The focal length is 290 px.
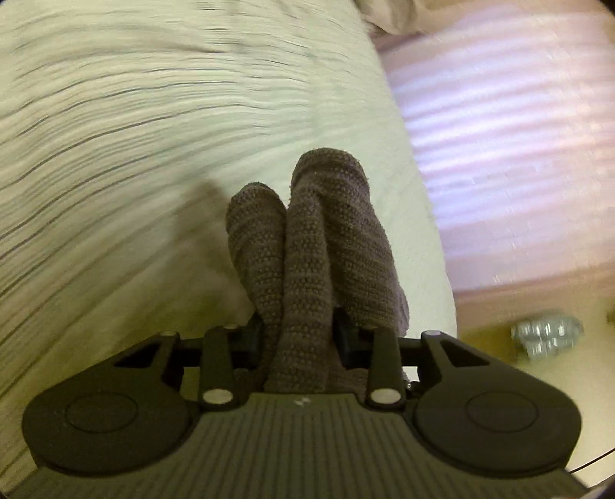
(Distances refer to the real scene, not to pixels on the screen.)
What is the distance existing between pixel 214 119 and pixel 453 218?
177.9 centimetres

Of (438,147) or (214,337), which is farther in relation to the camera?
(438,147)

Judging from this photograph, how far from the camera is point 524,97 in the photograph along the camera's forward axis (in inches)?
43.45

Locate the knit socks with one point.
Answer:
(311, 245)

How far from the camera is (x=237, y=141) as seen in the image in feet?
0.873

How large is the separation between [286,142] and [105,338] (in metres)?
0.306

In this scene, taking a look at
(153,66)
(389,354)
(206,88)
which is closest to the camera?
(389,354)

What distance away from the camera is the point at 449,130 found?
4.714 ft

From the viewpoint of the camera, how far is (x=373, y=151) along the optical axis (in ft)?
2.115

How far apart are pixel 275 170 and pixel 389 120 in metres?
0.717

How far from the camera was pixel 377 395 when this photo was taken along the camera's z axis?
6.1 centimetres

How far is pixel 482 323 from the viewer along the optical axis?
182.1 cm

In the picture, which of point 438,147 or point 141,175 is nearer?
point 141,175

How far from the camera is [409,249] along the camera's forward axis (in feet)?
2.599

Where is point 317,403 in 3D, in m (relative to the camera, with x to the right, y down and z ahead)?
(0.004, 0.037, 0.061)

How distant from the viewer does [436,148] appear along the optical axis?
152.5 centimetres

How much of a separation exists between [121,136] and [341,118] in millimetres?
451

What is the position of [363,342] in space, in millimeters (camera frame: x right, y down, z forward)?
(23, 35, 100)
